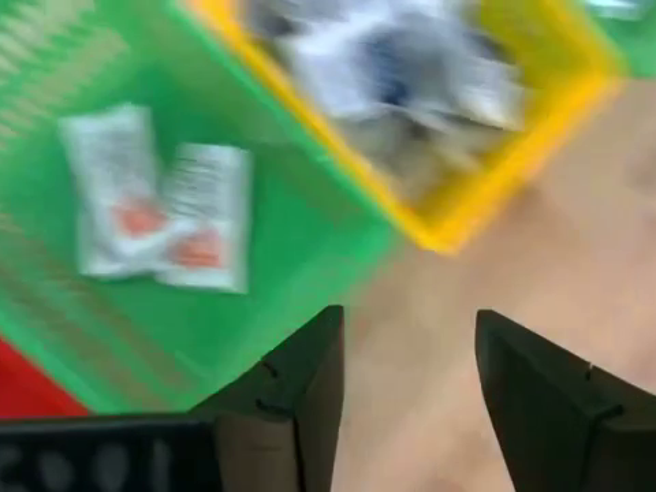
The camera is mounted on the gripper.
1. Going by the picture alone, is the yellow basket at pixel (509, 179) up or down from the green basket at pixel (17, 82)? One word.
down
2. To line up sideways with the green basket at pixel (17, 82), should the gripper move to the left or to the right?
left
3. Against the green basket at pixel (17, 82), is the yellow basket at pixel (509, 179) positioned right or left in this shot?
right
